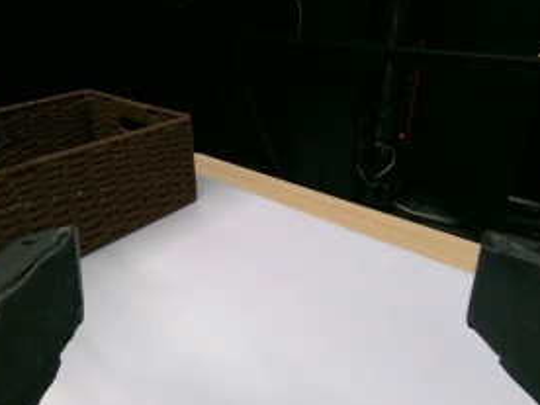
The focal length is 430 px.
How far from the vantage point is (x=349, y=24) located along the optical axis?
1.441 m

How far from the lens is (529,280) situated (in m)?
0.078

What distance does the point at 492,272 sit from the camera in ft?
0.288

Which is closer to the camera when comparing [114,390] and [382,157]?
[114,390]

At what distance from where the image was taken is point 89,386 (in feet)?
1.035

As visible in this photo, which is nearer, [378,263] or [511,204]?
[378,263]

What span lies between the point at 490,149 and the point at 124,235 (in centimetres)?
133.6

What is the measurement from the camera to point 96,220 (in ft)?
1.532

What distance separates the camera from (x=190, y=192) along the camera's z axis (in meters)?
0.575

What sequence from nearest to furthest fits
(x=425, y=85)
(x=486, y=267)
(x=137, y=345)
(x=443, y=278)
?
(x=486, y=267)
(x=137, y=345)
(x=443, y=278)
(x=425, y=85)

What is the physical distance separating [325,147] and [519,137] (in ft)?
2.275

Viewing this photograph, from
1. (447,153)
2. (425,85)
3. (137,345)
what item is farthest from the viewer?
(425,85)

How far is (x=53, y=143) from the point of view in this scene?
0.658m

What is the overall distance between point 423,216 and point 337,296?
1.501 metres

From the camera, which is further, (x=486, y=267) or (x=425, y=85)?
(x=425, y=85)

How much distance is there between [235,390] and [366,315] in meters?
0.140

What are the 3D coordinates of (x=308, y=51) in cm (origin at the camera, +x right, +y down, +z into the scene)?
(10.4, -42.6, 122.5)

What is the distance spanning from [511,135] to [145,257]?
1301 mm

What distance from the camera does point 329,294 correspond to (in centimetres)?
41.5

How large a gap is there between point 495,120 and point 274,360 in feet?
4.443

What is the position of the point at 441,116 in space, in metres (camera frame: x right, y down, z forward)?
(0.620, -0.314, 1.621)

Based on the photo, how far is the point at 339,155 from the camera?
70.88 inches

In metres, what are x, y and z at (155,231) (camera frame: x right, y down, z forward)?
(-0.143, 0.037, 0.517)
